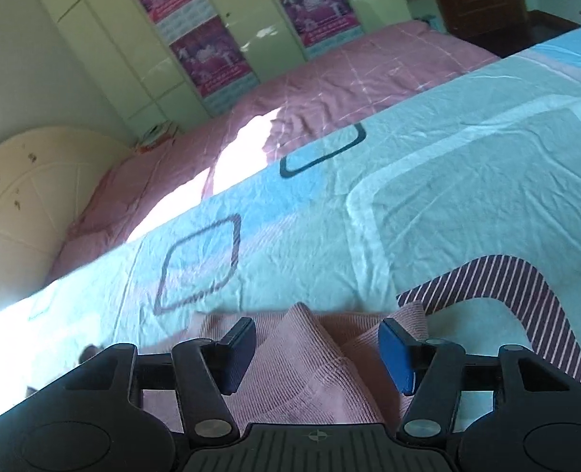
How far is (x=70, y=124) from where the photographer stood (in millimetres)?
1795

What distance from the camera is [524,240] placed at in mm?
189

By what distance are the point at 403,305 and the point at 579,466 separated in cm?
17.5

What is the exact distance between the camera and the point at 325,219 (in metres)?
0.301

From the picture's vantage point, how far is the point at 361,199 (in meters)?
0.295

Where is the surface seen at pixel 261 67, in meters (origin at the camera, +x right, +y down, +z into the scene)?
(-0.198, -1.084, 2.116)

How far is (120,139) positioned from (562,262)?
256.7 centimetres

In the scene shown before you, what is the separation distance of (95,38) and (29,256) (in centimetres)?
155.0

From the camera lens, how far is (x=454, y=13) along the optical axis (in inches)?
84.86

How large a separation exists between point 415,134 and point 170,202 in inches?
42.59

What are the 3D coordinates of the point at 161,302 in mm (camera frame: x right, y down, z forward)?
(-134, 68, 347)

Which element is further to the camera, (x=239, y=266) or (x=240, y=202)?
(x=240, y=202)

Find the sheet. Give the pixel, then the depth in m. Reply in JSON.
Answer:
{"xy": [509, 205], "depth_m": 0.211}

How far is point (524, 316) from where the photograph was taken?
6.32 inches

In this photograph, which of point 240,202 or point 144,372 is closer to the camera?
point 144,372

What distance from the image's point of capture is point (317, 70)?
4.725 feet

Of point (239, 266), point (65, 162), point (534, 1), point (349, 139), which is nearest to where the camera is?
point (239, 266)

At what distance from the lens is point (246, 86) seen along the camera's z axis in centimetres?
219.7
